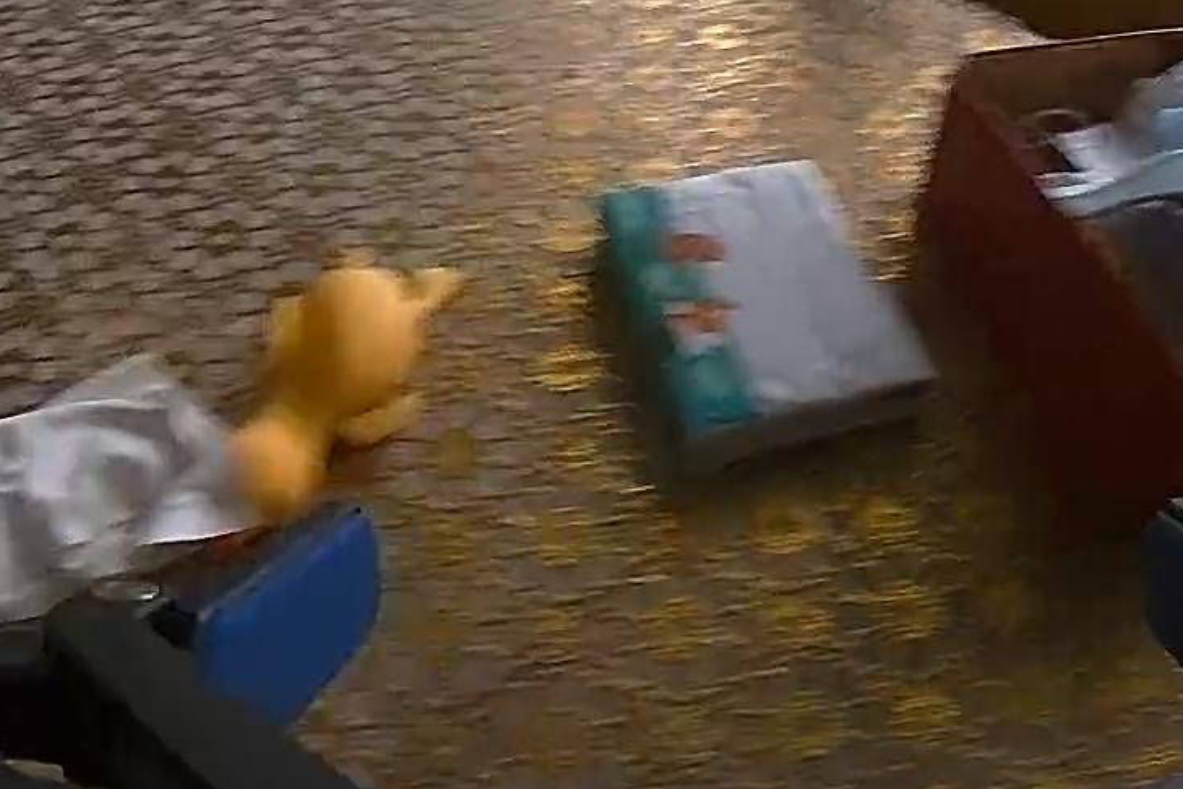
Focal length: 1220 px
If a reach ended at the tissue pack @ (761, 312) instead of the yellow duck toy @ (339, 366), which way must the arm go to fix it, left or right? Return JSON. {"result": "left"}
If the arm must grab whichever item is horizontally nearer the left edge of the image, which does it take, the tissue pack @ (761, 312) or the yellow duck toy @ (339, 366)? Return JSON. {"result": "the yellow duck toy"}
